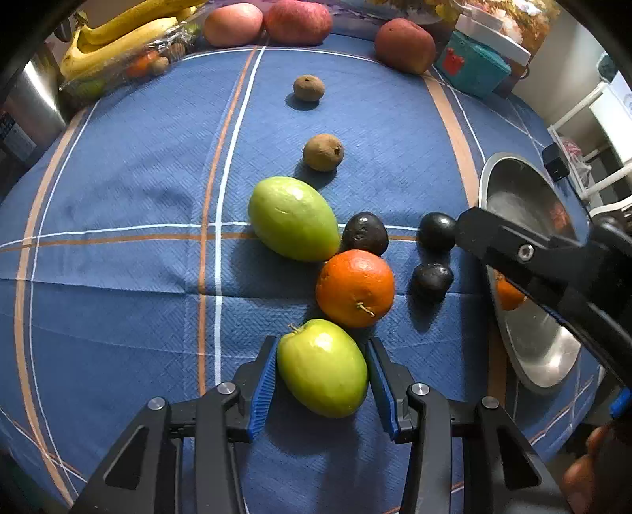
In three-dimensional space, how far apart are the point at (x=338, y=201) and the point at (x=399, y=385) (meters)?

Approx. 0.115 m

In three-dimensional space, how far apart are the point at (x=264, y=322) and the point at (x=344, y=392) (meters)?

Approx. 0.059 m

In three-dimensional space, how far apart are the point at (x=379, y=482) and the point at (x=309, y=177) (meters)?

Approx. 0.214 m

